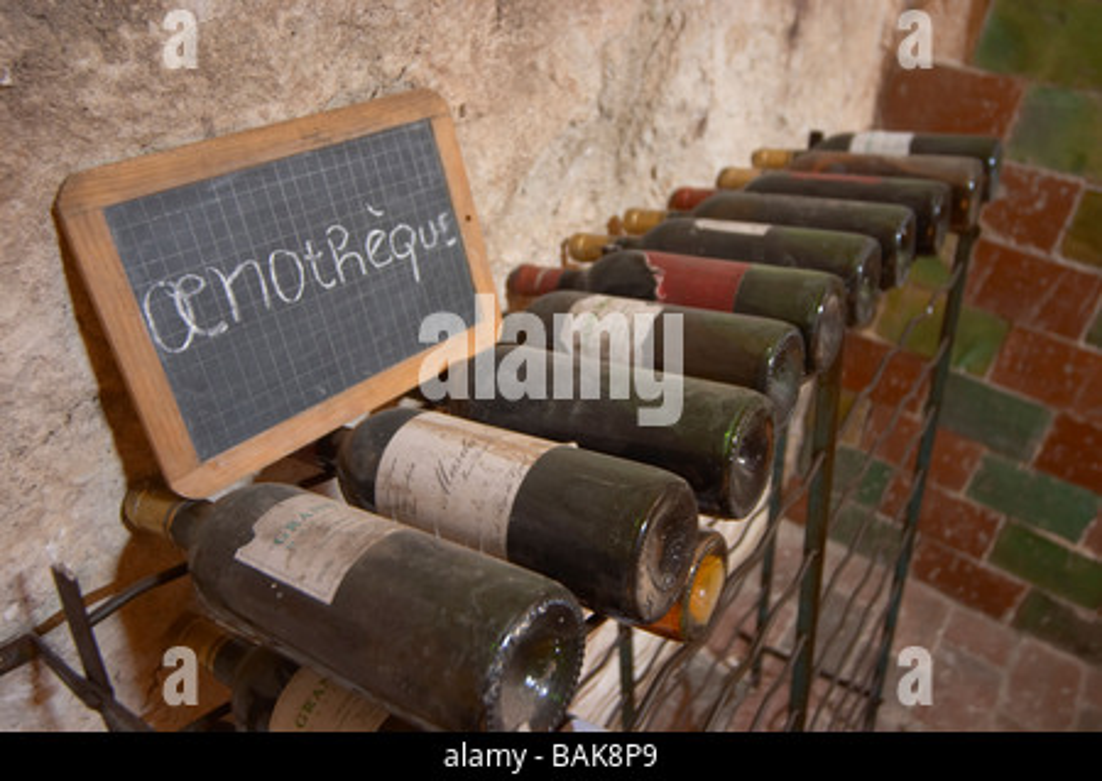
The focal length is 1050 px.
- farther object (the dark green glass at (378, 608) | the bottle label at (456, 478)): The bottle label.
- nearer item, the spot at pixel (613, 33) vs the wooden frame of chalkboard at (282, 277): The wooden frame of chalkboard at (282, 277).
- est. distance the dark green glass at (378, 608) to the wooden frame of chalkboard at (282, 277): 0.25 meters.
